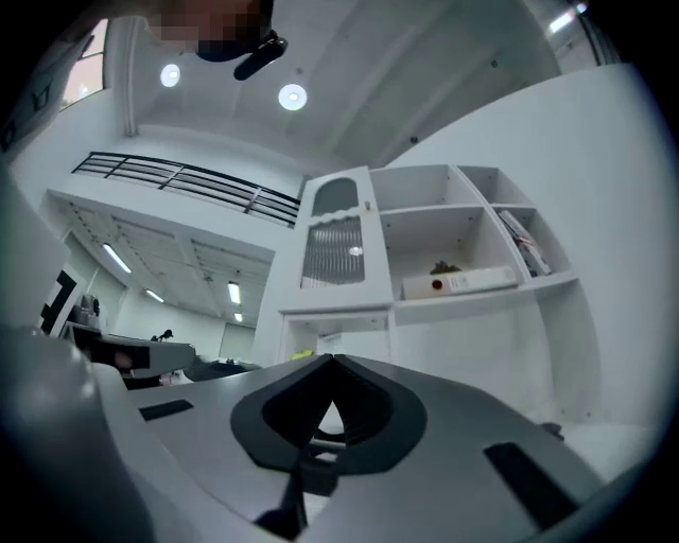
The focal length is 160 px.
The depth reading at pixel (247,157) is 2.8 m.
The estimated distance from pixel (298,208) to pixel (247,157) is 1.9 m.
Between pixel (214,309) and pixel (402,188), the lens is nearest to pixel (402,188).
